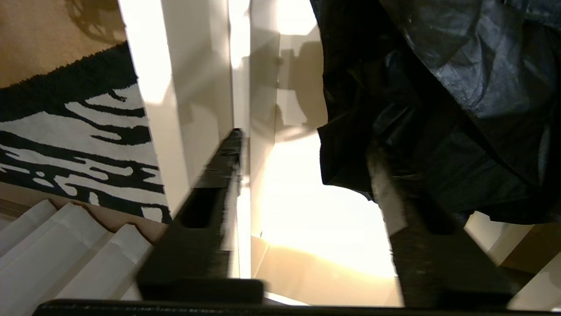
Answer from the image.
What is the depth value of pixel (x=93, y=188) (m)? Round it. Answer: 0.90 m
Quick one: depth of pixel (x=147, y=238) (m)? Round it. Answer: 0.99 m
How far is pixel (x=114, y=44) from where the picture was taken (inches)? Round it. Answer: 23 in
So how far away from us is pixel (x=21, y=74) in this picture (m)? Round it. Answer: 0.70 m
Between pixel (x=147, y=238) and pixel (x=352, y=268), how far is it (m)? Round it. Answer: 0.87 m
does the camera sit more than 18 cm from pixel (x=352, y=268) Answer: Yes
